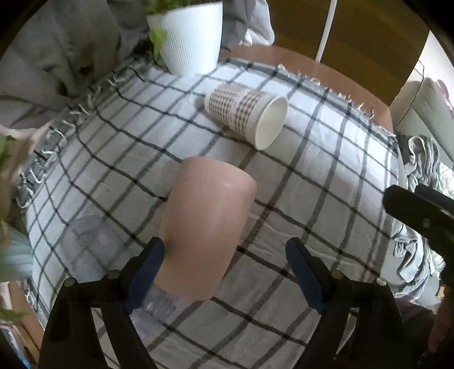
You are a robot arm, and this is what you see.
which is deeper the checked cloth or the patterned paper cup seen at (246, 113)
Answer:
the checked cloth
Test: the pink cup seen at (204, 224) width greater than 4.9 inches?
Answer:
no
What distance separates the pink cup seen at (204, 224) from the camera? Round it.
Answer:
5 inches
